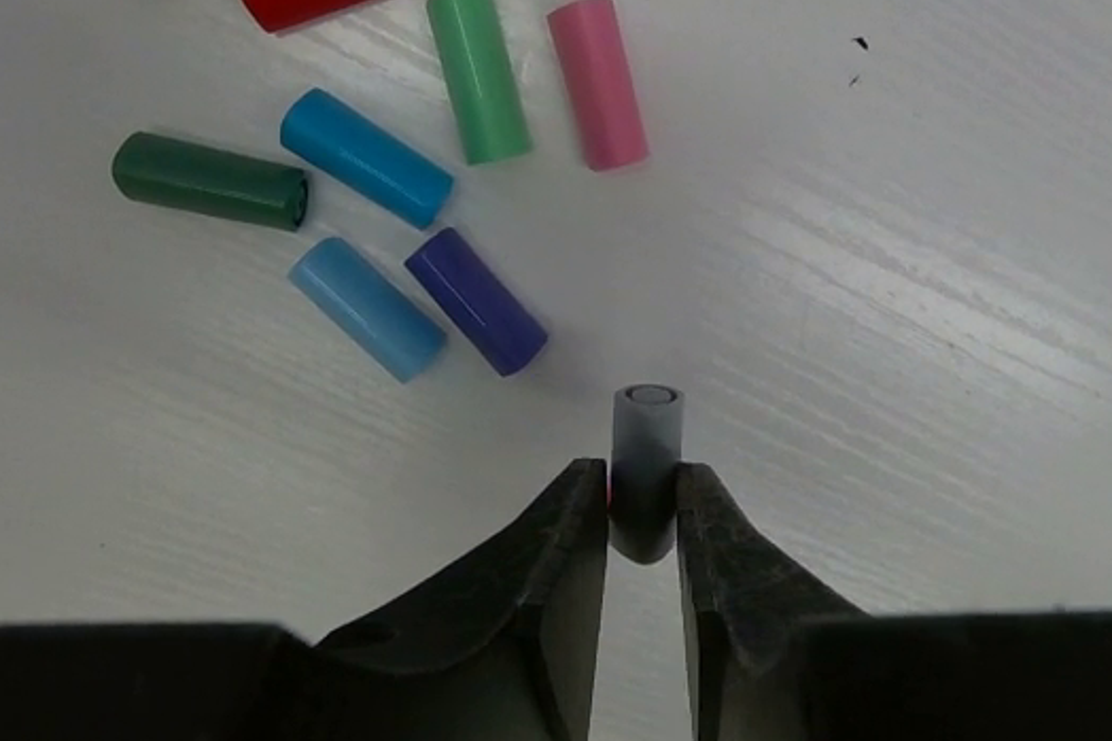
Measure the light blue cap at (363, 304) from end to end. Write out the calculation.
Physical size ~ 3.1 cm
Opposite edges: (308, 251), (428, 365)
Apparent size = sqrt((428 - 308)**2 + (365 - 251)**2) = 166 px
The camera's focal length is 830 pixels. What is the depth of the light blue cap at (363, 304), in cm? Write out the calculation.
Depth = focal length * physical size / apparent size = 830 * 3.1 / 166 = 15.5 cm
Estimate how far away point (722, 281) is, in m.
0.17
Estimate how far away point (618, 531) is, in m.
0.15
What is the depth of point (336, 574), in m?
0.18
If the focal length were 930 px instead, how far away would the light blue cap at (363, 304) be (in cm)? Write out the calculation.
Depth = focal length * physical size / apparent size = 930 * 3.1 / 166 = 17.4 cm
